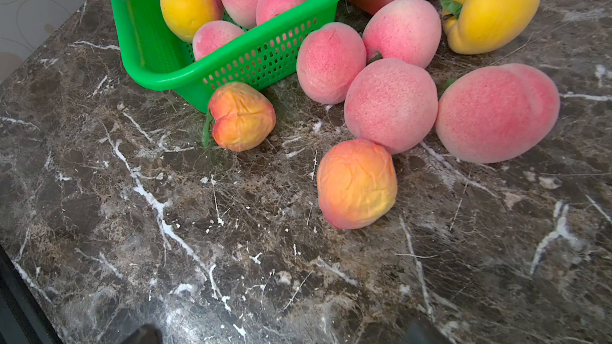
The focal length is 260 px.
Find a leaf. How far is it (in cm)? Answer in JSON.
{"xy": [450, 4], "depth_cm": 26.8}
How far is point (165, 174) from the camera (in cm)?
32.8
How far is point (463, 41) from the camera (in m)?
0.274
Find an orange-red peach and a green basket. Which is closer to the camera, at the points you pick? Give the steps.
Orange-red peach: at (498, 108), depth ≈ 19.4 cm
Green basket: at (256, 60), depth ≈ 28.4 cm
Comparison: 19.4 < 28.4
Answer: orange-red peach
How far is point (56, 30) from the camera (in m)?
0.514
